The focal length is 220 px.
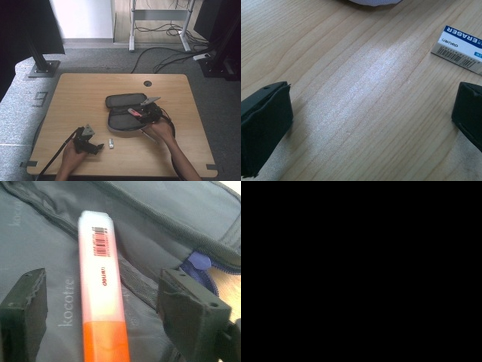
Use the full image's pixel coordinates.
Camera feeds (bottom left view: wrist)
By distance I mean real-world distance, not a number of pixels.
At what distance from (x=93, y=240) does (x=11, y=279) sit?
6.3 cm

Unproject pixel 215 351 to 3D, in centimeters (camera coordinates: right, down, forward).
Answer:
(3.1, 2.6, 7.8)

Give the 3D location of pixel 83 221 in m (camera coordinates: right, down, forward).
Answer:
(-0.026, -0.035, 0.152)

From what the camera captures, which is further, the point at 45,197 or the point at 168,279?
the point at 45,197

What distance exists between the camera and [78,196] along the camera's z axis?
0.166 m

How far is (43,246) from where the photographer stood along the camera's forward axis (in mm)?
158

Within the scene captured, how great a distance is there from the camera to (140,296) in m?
0.157

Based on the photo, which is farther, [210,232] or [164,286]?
[210,232]

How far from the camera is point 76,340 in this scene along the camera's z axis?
0.436 ft

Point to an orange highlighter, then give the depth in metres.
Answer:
(101, 302), 0.130 metres

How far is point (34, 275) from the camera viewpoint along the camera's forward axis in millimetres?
87

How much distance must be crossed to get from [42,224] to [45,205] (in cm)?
1.8

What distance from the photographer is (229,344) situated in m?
0.073

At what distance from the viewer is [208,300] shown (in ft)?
0.254

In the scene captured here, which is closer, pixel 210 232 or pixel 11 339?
pixel 11 339

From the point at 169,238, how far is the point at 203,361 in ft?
0.286

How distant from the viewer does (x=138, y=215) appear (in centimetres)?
15.2

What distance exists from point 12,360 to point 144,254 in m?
0.114
